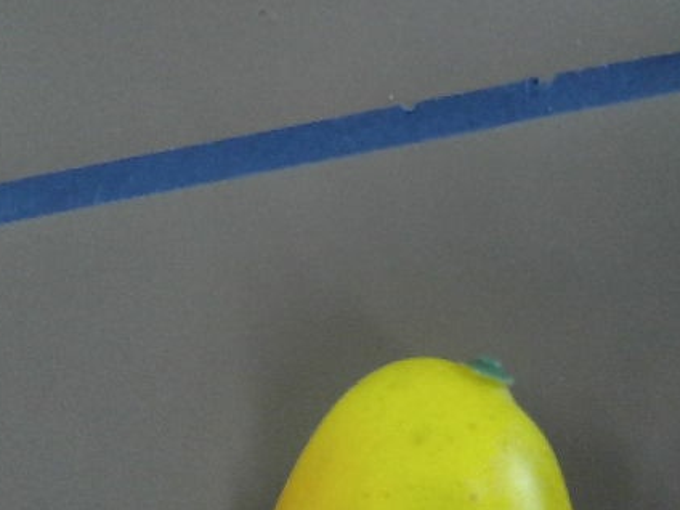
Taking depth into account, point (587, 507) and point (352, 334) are 6.4 centimetres apart.
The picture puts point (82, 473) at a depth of 16.8 centimetres.
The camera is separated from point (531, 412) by 16.7 centimetres.
